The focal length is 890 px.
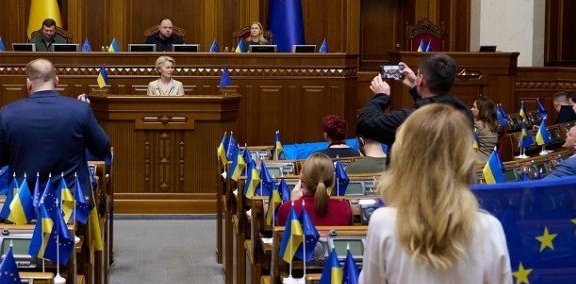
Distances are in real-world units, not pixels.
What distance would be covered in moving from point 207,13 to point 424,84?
36.2 feet

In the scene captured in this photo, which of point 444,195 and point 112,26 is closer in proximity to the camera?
point 444,195

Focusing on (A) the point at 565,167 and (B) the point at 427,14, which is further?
(B) the point at 427,14

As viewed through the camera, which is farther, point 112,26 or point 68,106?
point 112,26

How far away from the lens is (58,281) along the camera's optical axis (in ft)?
13.7

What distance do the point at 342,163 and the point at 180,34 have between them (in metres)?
7.29

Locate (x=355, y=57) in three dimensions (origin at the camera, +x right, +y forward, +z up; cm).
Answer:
(85, 1151, 108)

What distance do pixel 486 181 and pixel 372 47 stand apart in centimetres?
1107

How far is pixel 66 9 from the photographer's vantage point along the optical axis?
571 inches

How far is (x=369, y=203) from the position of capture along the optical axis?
5103mm

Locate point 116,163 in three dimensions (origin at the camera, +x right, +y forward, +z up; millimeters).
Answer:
(-1755, 9018, -226)

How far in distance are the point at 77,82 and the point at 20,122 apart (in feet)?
18.0

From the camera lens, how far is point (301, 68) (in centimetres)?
1119

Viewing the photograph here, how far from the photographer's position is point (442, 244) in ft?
8.10

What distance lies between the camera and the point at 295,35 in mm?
14068

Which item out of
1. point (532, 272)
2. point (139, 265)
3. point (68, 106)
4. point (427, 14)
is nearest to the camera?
point (532, 272)

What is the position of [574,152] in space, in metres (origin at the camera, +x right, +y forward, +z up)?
(2.02, 6.73, -0.06)

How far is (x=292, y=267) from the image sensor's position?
171 inches

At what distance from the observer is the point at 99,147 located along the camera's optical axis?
541 cm

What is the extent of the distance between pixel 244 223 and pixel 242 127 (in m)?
5.00

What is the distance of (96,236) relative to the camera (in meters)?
5.35

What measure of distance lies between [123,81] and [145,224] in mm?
2480

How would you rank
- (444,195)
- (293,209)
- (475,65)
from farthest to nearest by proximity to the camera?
(475,65) > (293,209) > (444,195)
